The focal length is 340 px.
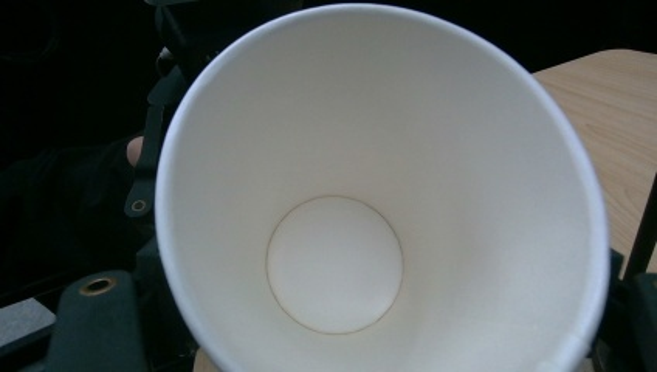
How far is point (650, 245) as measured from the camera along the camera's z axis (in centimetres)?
13.9

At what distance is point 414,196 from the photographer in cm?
10.3

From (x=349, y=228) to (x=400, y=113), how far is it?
0.171 feet

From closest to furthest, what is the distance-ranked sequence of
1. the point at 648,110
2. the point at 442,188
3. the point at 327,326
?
the point at 442,188, the point at 327,326, the point at 648,110

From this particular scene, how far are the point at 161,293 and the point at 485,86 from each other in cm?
7.8

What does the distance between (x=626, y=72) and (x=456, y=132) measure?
1.664 ft

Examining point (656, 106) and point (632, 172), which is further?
point (656, 106)

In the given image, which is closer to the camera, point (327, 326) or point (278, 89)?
point (278, 89)

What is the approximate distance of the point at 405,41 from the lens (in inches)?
2.93

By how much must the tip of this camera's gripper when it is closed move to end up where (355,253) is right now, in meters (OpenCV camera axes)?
(0.001, 0.018, 0.010)

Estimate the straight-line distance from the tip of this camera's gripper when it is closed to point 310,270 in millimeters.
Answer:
30

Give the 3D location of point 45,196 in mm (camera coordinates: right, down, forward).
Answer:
(-245, 9, 291)

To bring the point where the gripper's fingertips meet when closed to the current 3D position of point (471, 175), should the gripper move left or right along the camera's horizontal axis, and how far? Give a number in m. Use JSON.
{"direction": "right", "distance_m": 0.027}

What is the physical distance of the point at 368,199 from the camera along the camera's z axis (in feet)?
0.399

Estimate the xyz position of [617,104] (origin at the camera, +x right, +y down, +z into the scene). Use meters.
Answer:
(0.321, -0.090, 0.371)

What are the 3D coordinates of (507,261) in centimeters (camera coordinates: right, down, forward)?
(4.0, 1.7, 7.4)

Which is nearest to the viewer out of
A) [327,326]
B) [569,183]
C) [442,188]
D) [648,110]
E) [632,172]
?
[569,183]

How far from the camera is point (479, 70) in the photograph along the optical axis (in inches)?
2.79

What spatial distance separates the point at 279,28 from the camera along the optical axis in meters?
0.071

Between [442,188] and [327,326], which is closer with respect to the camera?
[442,188]

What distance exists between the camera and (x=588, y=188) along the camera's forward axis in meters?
0.063

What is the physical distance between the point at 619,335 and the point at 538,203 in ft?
0.091

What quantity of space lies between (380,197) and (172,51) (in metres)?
0.103

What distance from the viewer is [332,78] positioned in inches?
3.26

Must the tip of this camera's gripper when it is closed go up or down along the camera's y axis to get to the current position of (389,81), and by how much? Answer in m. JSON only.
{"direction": "up", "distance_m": 0.032}

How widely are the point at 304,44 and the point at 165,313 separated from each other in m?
0.063

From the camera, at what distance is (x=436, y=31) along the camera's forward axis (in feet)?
0.234
